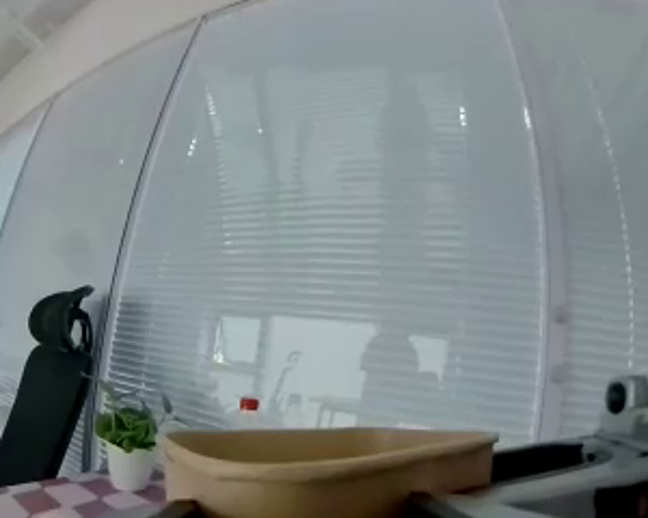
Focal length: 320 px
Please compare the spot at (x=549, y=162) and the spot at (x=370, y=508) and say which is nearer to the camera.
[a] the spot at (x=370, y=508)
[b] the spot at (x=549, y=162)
[a]
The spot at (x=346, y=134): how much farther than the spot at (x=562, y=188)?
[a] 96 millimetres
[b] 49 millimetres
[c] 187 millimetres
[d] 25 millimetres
[c]
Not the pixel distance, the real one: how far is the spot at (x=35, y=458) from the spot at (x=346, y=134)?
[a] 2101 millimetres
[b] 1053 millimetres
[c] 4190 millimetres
[b]
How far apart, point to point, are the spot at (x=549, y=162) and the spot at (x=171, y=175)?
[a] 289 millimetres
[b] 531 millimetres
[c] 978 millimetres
[c]
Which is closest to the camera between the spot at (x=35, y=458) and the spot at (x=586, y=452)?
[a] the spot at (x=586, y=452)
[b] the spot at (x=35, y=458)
[a]
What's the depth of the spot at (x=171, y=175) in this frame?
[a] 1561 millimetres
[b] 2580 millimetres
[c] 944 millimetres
[c]
